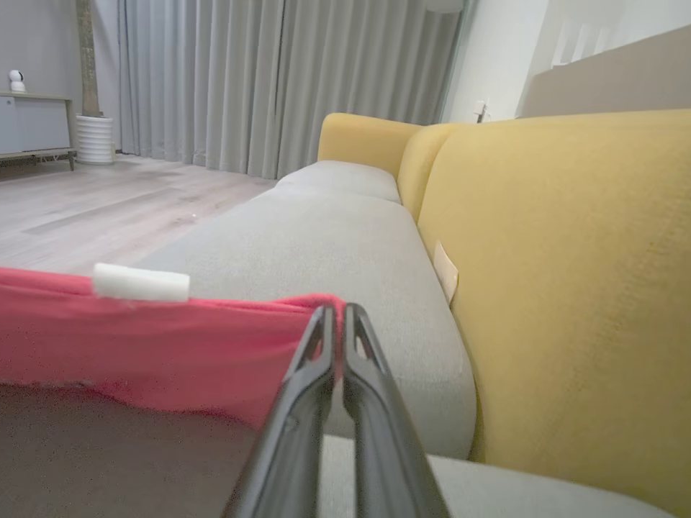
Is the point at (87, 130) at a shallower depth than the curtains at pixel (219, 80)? Yes
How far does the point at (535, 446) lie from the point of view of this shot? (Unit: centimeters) The distance from the camera to the point at (535, 446) is 37.2 centimeters.
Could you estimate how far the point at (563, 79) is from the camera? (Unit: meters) From the viewpoint of this photo, the point at (563, 79) is 1.157 meters away.
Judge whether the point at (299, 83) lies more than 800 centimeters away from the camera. No
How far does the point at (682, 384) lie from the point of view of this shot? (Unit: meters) The camera is separated from the point at (682, 384) by 0.302 meters.
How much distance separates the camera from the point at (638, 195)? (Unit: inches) From where the picture was taken, the point at (638, 195) is about 12.5 inches away.
